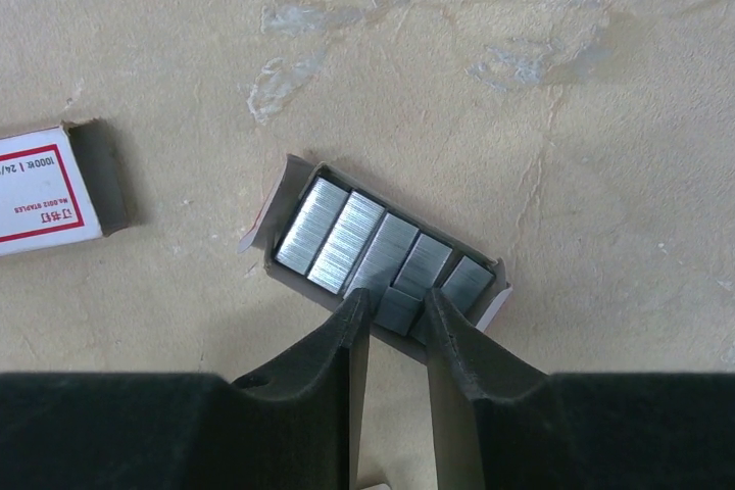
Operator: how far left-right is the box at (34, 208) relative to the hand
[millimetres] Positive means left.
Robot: 119
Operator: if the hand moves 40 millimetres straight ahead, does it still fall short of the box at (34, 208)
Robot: Nope
